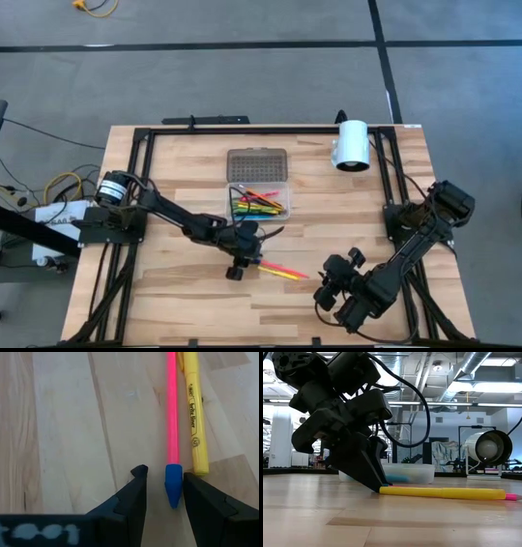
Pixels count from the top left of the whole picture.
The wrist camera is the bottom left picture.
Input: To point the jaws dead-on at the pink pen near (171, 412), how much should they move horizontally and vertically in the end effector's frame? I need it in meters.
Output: right 0.01, up 0.04
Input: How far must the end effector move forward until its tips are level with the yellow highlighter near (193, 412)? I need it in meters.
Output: 0.03
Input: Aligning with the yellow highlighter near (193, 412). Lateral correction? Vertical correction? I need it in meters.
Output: right 0.02, up 0.04
